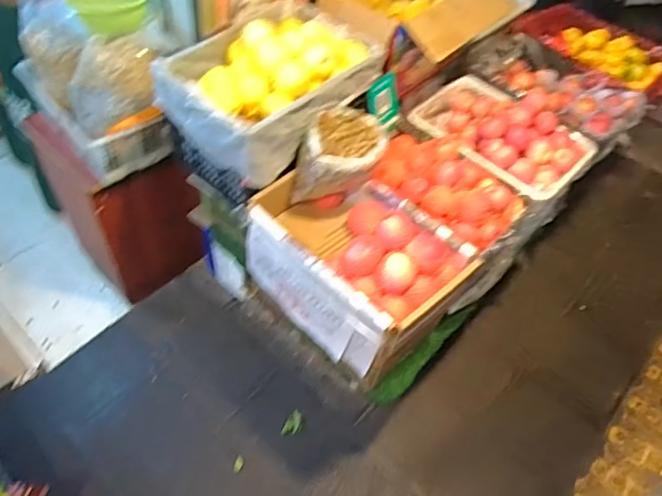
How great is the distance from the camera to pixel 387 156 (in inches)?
54.35

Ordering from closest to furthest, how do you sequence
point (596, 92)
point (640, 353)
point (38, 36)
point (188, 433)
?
point (38, 36) → point (188, 433) → point (596, 92) → point (640, 353)

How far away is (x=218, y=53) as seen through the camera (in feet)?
4.154

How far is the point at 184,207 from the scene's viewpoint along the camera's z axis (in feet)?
5.337

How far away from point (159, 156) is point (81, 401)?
748 millimetres

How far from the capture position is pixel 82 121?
1253 mm

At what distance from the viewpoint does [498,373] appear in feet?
5.527

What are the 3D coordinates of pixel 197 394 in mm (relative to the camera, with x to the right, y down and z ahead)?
(-406, 444, 1507)

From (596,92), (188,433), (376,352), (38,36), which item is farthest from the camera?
(596,92)

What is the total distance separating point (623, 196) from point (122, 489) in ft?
7.330

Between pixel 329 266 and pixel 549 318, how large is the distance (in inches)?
41.13

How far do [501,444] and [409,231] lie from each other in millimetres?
774

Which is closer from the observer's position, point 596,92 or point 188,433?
point 188,433

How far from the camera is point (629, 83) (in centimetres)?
178.3

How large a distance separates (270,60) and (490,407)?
1.196 meters

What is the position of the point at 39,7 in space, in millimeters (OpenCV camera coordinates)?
(-697, -573, 1199)

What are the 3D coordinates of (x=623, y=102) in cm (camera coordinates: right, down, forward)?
(87.7, -43.6, 162.8)

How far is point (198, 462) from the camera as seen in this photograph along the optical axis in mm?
1416

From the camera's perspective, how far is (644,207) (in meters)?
2.247

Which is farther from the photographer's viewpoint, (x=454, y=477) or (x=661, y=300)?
(x=661, y=300)

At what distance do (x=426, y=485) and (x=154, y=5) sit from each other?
4.805 feet

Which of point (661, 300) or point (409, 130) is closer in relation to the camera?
point (409, 130)

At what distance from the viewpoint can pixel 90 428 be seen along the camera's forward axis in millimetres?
1401
